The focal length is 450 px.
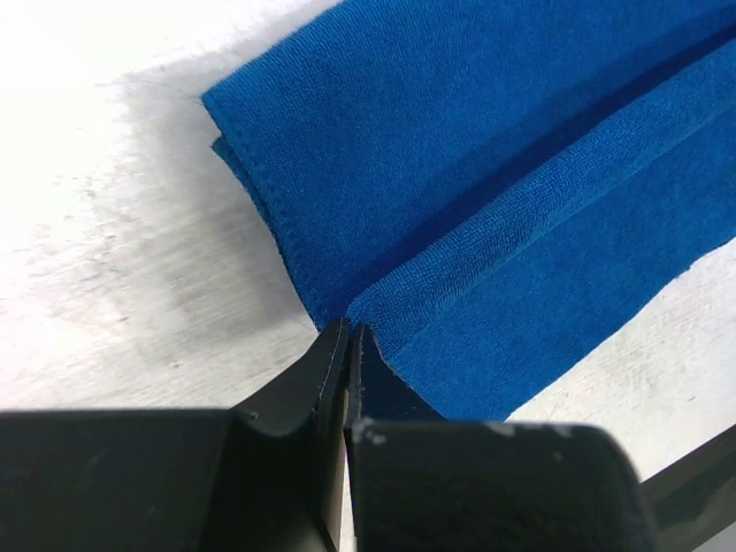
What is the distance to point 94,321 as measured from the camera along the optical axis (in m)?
0.156

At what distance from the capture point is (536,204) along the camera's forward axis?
17.1cm

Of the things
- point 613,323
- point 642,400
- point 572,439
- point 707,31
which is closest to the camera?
point 572,439

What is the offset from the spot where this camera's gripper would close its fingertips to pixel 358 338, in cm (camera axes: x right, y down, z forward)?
(0.3, -0.1, -2.5)

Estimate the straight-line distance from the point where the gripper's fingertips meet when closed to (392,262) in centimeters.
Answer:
4.1

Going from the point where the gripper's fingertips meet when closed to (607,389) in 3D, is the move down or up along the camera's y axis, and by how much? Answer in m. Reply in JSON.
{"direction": "down", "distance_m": 0.049}

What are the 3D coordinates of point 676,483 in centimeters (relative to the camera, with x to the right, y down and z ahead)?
(24.1, 15.7, 34.7)

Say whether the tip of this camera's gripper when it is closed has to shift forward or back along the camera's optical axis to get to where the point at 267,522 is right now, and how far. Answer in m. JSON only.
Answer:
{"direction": "back", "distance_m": 0.099}

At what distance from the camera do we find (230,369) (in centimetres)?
18.1

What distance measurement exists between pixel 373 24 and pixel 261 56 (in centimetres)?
3.8

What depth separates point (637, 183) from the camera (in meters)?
0.206

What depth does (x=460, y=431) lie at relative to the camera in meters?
0.032

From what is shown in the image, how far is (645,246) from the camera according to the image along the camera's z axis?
0.224 metres

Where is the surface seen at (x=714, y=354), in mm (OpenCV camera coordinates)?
(236, 50, 303)

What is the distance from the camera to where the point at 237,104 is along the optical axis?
0.465 ft

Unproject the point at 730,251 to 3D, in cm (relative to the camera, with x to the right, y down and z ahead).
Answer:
(22.0, -1.8, 26.9)

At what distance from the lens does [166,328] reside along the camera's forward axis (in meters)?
0.166

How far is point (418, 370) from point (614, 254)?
0.370ft

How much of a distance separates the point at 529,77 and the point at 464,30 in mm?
33

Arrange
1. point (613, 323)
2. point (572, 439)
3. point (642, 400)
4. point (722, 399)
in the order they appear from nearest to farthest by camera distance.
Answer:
point (572, 439)
point (613, 323)
point (642, 400)
point (722, 399)

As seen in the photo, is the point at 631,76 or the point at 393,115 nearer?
the point at 393,115

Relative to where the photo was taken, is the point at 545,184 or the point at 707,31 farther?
the point at 707,31

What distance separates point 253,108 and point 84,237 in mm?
69

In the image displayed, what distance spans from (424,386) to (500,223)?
0.079 meters

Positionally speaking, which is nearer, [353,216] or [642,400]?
[353,216]

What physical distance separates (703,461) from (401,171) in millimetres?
359

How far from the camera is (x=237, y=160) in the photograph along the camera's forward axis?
15.0 centimetres
